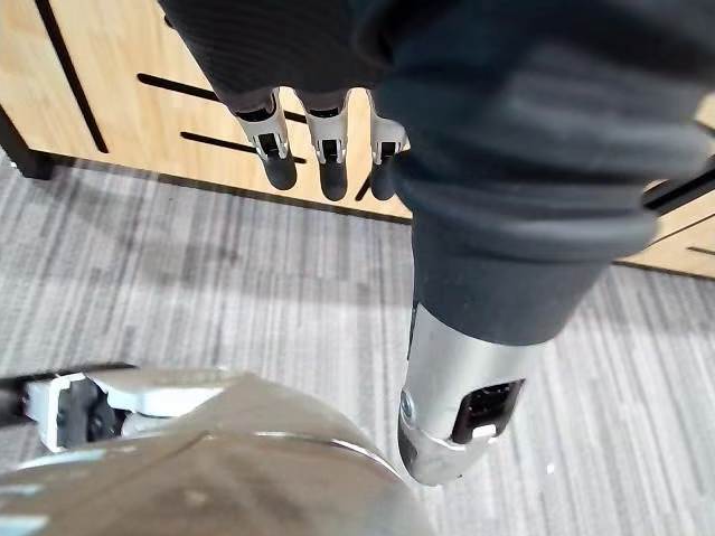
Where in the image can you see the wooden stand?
(101, 67)

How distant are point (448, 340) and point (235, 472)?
0.247 feet

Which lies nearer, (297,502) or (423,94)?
(423,94)

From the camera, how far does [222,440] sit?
0.113m

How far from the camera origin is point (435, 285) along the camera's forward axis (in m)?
0.072

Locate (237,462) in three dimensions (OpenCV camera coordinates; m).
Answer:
(-0.037, 0.060, 0.103)

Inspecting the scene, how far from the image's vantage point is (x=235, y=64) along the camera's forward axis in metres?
0.080

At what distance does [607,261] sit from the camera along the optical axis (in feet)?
0.196

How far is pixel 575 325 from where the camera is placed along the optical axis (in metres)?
0.861

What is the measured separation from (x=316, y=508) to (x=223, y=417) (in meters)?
0.055

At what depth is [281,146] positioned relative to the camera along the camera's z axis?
15.3cm

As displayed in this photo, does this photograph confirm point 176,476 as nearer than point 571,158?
No

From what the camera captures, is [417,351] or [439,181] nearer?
[439,181]

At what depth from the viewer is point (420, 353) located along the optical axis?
8.5cm

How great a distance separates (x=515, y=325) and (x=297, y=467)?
8.0 centimetres

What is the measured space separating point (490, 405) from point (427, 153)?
62mm

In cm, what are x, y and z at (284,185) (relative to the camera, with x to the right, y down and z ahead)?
(-3.8, -4.3, 17.9)

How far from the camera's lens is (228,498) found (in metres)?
0.090
